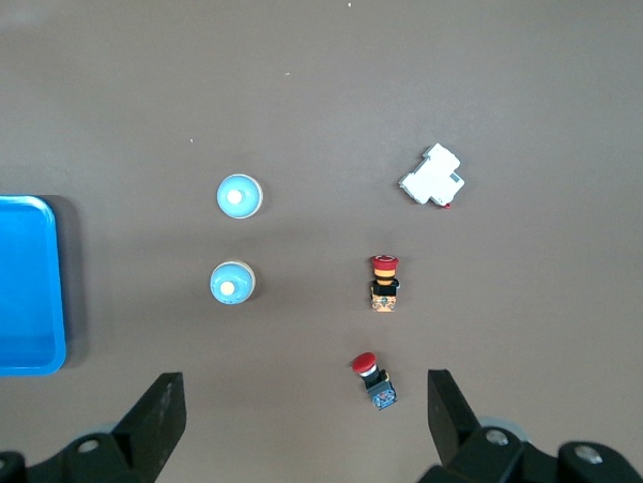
hand move to the light blue dome-shaped bell at (239, 194)	Left by 11 cm / up by 6 cm / forward by 41 cm.
